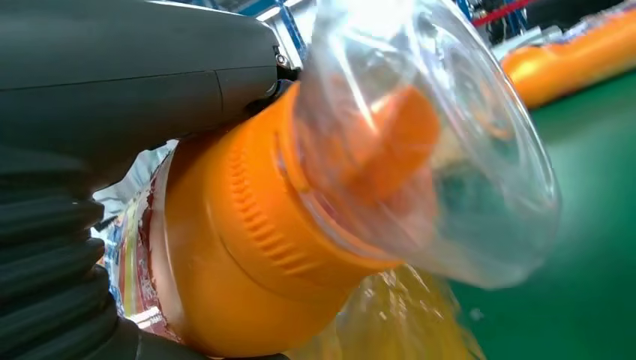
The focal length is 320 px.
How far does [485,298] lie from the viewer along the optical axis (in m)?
0.159
